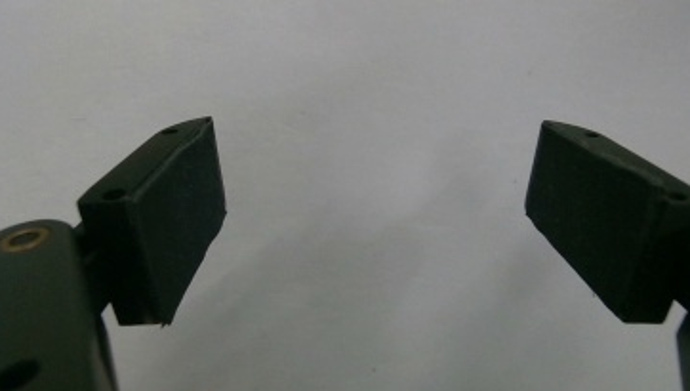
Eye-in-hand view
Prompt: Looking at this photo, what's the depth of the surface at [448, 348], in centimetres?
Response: 12

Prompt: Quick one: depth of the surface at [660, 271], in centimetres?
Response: 7

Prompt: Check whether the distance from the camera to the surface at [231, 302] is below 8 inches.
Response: Yep.

